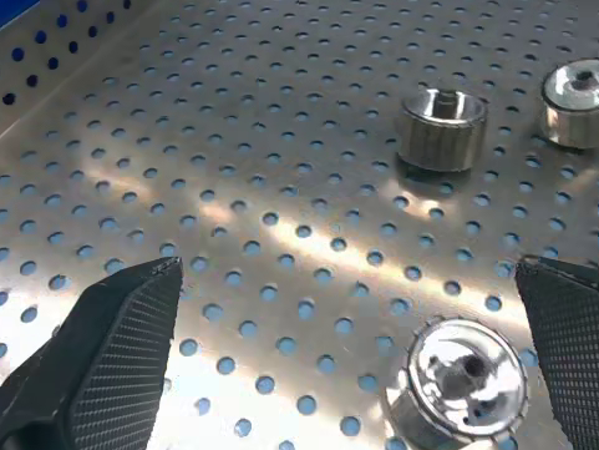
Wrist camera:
The depth of the point at (x=234, y=104) minus the depth of the point at (x=448, y=263) comes out to 5.7 centimetres.
The distance from the camera to the point at (x=457, y=284) is 20.2 centimetres.
The distance from the camera to the point at (x=456, y=9) comes out to 31.5 centimetres.
